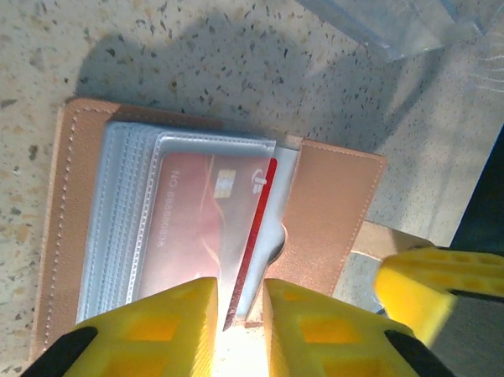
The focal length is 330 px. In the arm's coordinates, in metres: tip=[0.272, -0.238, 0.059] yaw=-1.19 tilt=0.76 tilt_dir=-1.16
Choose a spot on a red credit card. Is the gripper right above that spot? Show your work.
Red credit card: at (206, 193)
Going straight down, the gripper lands at: (178, 244)
Error right in the picture ≈ 0.013 m
Error up in the picture ≈ 0.016 m
Picture right, in the arm's axes = (cos(yaw), sin(yaw)) = (cos(-1.19), sin(-1.19)) = (0.372, -0.928)
Picture up, in the arm's axes = (-sin(yaw), cos(yaw)) = (0.928, 0.372)
Move = error right × picture right + error up × picture up = 0.013 × (0.372, -0.928) + 0.016 × (0.928, 0.372) = (0.020, -0.006) m
New position = tip + move = (0.272, -0.238) + (0.020, -0.006) = (0.292, -0.244) m
Length of the move = √(0.020² + (-0.006)²) = 0.021 m
Lined up (within 0.02 m)? 0.021 ≥ 0.02, so no
